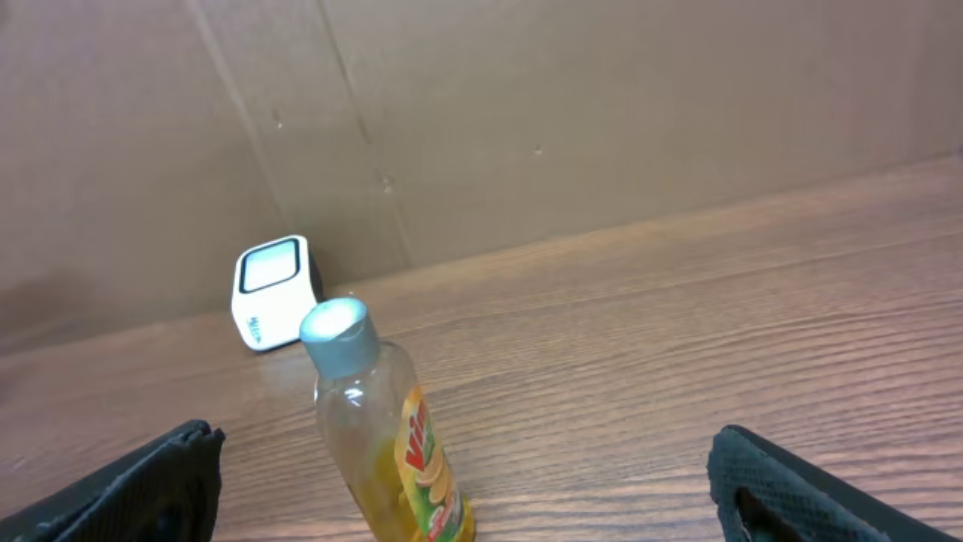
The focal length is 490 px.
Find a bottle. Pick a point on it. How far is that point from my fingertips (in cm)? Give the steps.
Where the fingertips would meet: at (476, 448), depth ≈ 9.5 cm
Bottle: at (376, 428), depth ≈ 22.0 cm
Forward = object depth - fingertip depth = 22.0 - 9.5 = 12.5 cm
Right of the fingertips ≈ -4.5 cm
Down from the fingertips ≈ 3.7 cm
Total distance = √(forward² + right² + down²) = √(12.5² + (-4.5)² + 3.7²) = 13.8 cm
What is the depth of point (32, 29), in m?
0.556
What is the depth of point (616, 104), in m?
0.549
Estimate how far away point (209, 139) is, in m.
0.601
